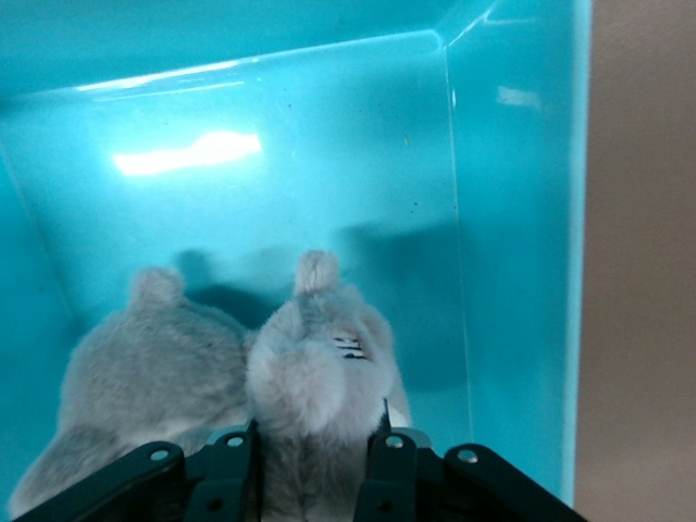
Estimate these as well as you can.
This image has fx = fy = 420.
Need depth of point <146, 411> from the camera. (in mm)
173 mm
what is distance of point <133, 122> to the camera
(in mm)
202 mm
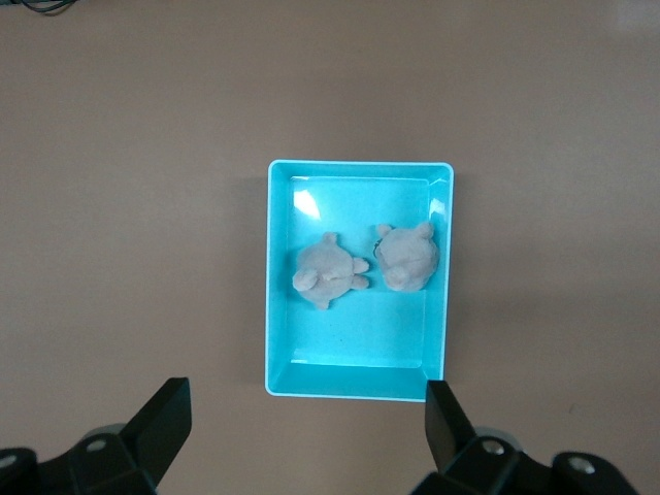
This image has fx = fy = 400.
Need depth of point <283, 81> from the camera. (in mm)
618 mm
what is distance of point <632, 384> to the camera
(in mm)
628 mm
